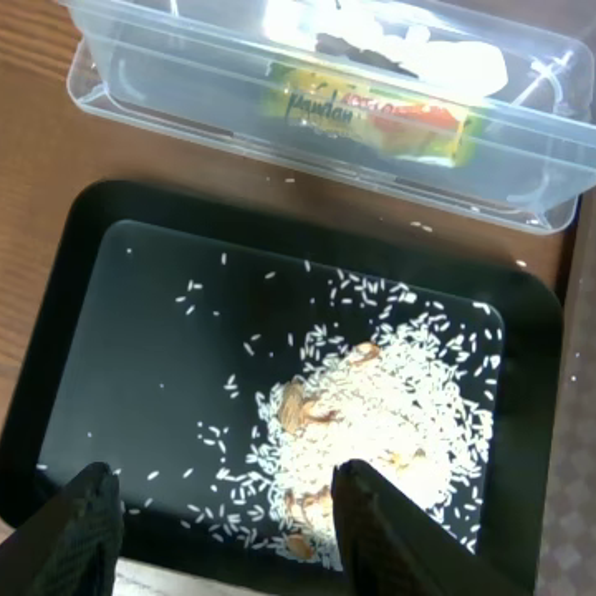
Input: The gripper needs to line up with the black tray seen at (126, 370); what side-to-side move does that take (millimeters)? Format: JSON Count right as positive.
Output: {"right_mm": -54}
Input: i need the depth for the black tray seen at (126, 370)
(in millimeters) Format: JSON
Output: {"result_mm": 311}
